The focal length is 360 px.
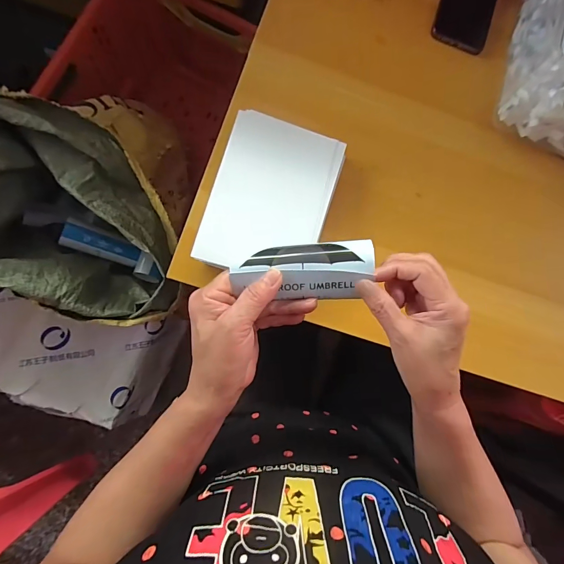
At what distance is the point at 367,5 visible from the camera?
1.570 ft

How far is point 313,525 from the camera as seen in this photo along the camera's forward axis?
24.4 cm

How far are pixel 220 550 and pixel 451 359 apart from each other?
8.15 inches

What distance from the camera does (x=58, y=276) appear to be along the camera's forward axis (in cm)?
58.8

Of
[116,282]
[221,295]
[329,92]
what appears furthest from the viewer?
[116,282]

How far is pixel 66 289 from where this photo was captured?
58.4 centimetres

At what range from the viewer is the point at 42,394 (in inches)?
27.49

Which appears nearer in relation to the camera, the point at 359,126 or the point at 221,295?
the point at 221,295

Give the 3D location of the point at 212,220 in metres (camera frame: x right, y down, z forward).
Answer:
(-0.075, -0.067, 0.394)

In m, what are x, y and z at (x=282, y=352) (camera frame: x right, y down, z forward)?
(0.002, 0.111, 0.556)

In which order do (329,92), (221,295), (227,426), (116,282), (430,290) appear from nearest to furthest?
(430,290) < (221,295) < (227,426) < (329,92) < (116,282)

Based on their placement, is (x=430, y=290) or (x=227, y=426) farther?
(x=227, y=426)

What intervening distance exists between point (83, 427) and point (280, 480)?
0.867 meters

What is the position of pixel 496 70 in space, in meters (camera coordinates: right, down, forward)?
(0.291, -0.287, 0.468)

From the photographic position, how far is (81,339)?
72.3 centimetres

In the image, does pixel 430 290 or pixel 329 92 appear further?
pixel 329 92

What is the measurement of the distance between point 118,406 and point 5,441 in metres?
0.410

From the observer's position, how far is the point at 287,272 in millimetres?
293

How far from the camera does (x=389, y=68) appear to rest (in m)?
0.465

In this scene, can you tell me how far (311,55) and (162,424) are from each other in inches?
18.51

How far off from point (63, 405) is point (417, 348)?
69.8 cm

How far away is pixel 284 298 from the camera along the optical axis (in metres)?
0.306

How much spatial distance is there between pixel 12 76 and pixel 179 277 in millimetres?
1259
